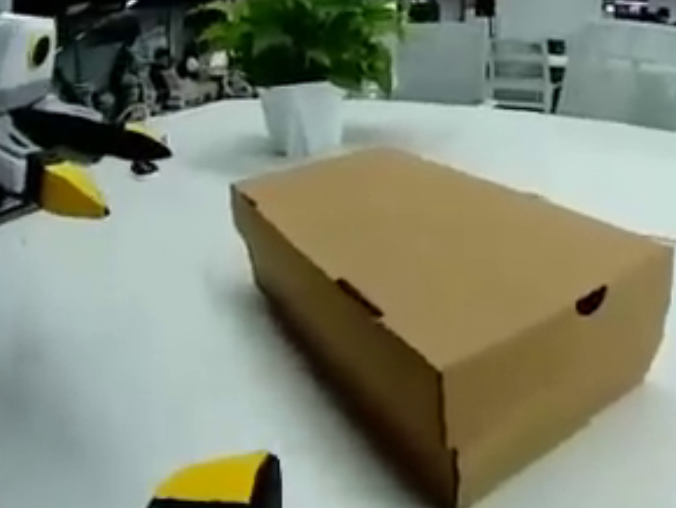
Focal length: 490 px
Between pixel (544, 360) and pixel (476, 127), the one lying at greater depth is pixel (476, 127).
The segment joining pixel (432, 353) and pixel (476, 127) has a length of 856 mm.
Pixel (96, 467) lies at roughly 251 mm from the camera.
The depth of pixel (397, 24) is 769 mm.
